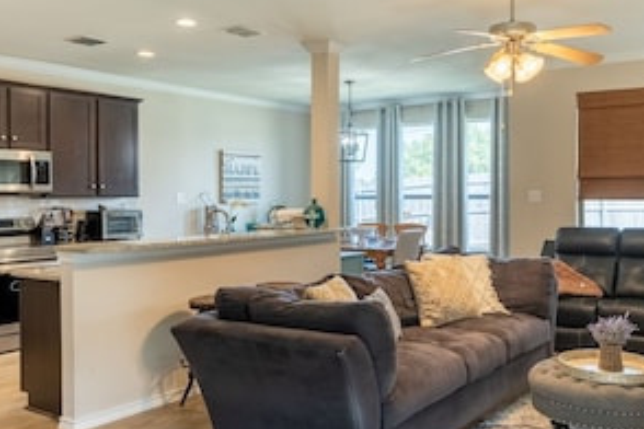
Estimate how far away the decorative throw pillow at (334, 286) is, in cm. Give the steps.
Opposite edges: (302, 289), (355, 289)
Real span ≈ 26.8 cm
Span in pixels = 355 - 302 = 53 px
Focal length ≈ 670 px
Depth = focal length · real span / span in pixels = 670 · 26.8 / 53 = 338.8 cm
